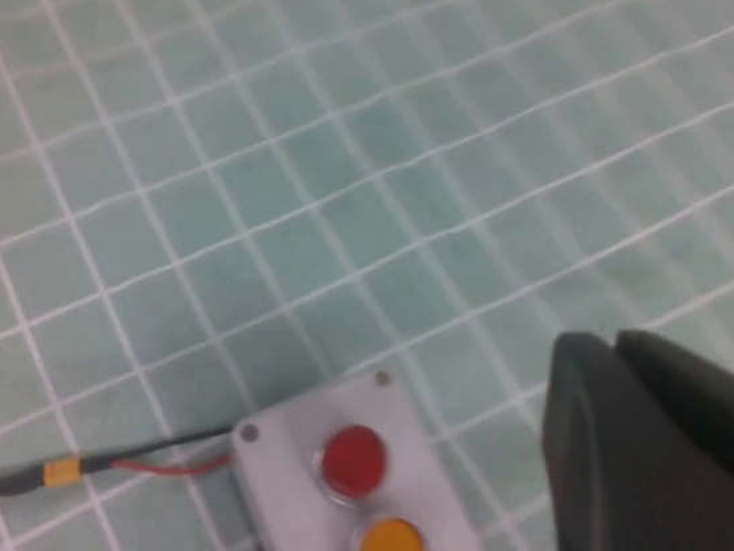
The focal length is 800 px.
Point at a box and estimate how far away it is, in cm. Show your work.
Location: (325, 458)
Endpoints: (257, 525), (434, 454)
Span in the image = √((434 − 257)² + (525 − 454)²) = 191 px
Actual span ≈ 8.0 cm
Distance = focal length × actual span / span in the image = 800 × 8.0 / 191 = 33.5 cm
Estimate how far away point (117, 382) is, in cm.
39.6
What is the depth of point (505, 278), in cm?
44.7
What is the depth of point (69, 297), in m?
0.41
